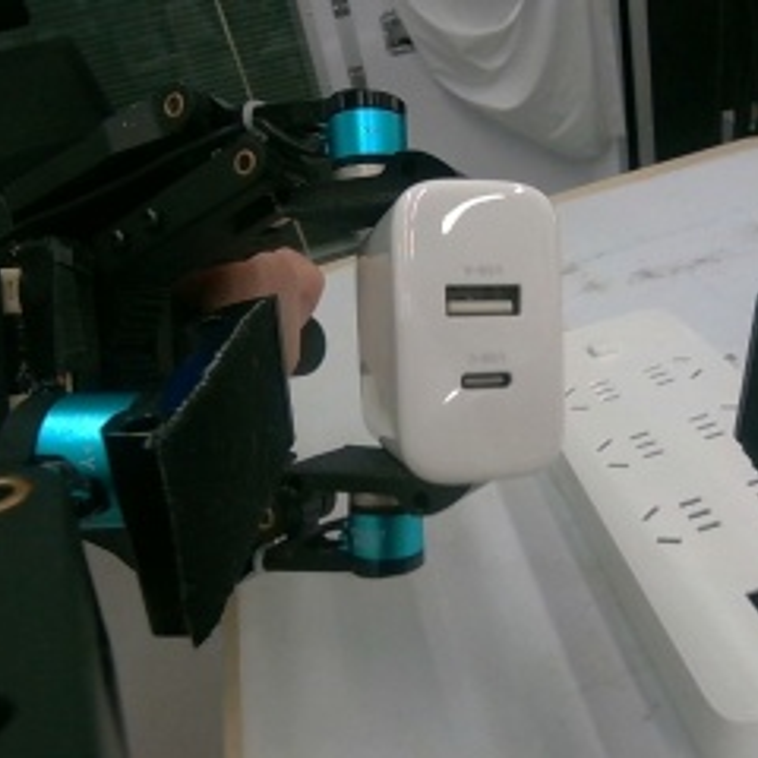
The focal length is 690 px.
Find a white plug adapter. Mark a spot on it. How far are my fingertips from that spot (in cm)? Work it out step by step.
Where the fingertips would meet: at (515, 417), depth ≈ 11.2 cm
White plug adapter: at (459, 260), depth ≈ 11.0 cm
Ahead = object depth - fingertip depth = 11.0 - 11.2 = -0.2 cm
Right of the fingertips ≈ -0.9 cm
Down from the fingertips ≈ -2.5 cm
Distance = sqrt(ahead^2 + right^2 + down^2) = sqrt((-0.2)^2 + (-0.9)^2 + (-2.5)^2) = 2.7 cm
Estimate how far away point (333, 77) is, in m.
1.81
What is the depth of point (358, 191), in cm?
13.1
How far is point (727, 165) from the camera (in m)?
0.62
